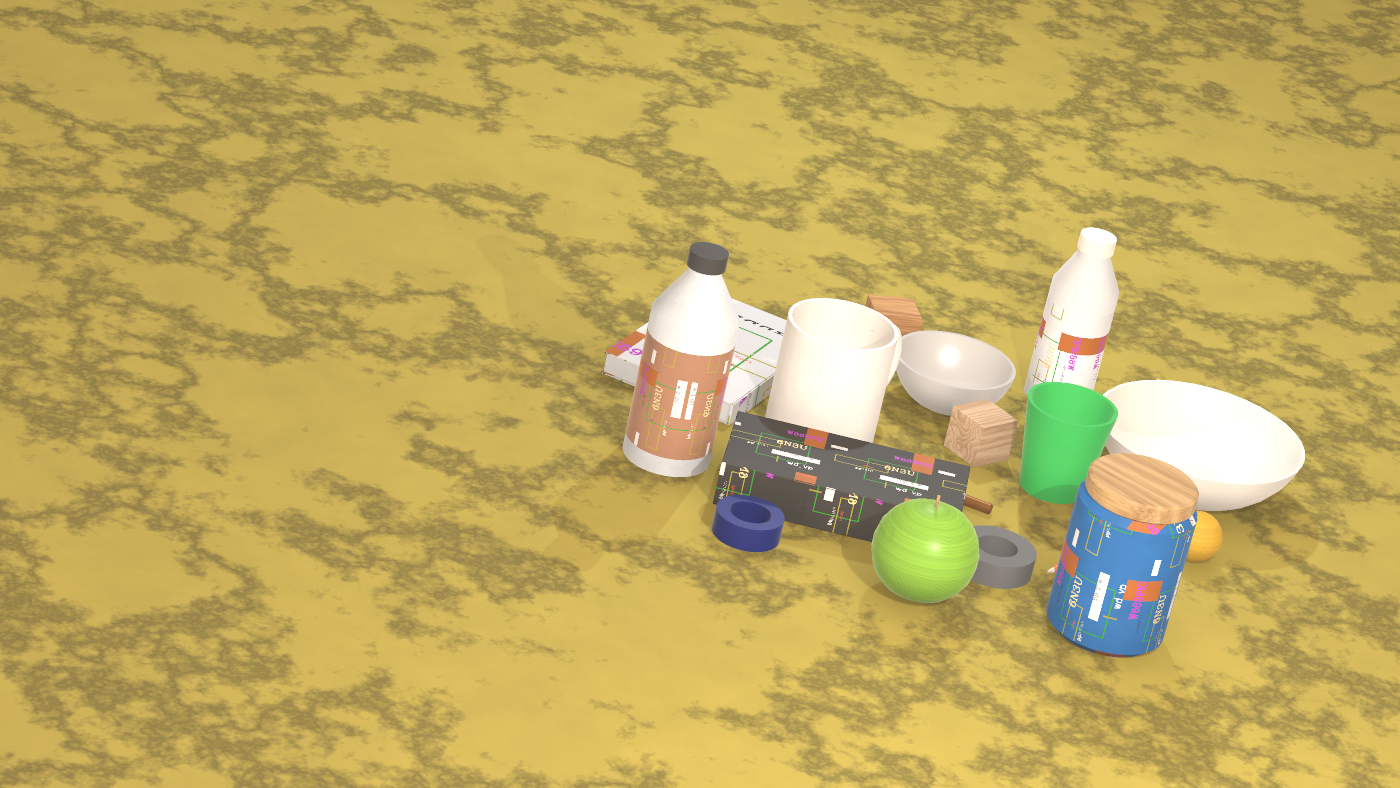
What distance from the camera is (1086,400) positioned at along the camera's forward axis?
10.199 ft

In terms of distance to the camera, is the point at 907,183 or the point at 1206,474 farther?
the point at 907,183

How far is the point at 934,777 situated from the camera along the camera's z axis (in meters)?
2.694

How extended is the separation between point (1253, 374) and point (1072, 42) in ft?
2.365

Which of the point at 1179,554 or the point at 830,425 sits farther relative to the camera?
the point at 830,425

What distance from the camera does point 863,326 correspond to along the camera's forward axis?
311.5 cm

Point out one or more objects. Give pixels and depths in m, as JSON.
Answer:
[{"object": "bowl", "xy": [1207, 440], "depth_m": 3.206}, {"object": "mug", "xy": [834, 367], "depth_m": 3.043}]

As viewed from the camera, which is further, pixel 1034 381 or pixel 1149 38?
pixel 1149 38

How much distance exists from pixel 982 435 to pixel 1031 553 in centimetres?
16.4

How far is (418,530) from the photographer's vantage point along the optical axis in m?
2.860

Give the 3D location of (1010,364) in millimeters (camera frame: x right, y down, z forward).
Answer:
(253, -24, 3206)

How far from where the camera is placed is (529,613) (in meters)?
2.785

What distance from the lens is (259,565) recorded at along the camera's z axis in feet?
9.097

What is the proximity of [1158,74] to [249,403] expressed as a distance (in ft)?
4.315

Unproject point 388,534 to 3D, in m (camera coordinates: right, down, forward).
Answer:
(-0.226, 0.102, 2.846)

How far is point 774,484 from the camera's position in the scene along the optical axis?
2.966m

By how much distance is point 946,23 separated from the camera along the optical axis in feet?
13.062

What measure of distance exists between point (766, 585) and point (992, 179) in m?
0.861
